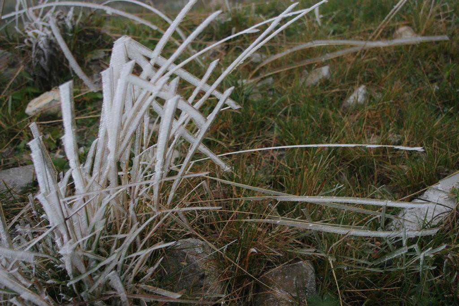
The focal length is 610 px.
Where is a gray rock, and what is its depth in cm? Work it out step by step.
Position in the image: (192, 268)
Opposite edges: (174, 246), (214, 295)
Size in pixels = √((214 − 174)² + (295 − 246)²) = 63 px
True size ≈ 11.4 cm
Depth = focal length × true size ÷ size in pixels = 610 × 11.4 ÷ 63 = 110.4 cm
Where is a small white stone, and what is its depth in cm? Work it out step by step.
Position in the image: (45, 103)
Opposite edges: (25, 112), (60, 98)
Size in pixels = √((60 − 25)² + (112 − 98)²) = 38 px
True size ≈ 9.8 cm
Depth = focal length × true size ÷ size in pixels = 610 × 9.8 ÷ 38 = 157.3 cm
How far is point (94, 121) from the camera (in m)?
1.619
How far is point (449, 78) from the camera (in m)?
1.648
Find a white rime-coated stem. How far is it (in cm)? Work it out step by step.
Position in the image: (197, 143)
Opposite edges: (167, 205), (231, 87)
Size in pixels = √((231 − 167)² + (205 − 87)²) = 134 px
True size ≈ 22.1 cm
Depth = focal length × true size ÷ size in pixels = 610 × 22.1 ÷ 134 = 100.6 cm
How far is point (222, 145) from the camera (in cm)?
147.5
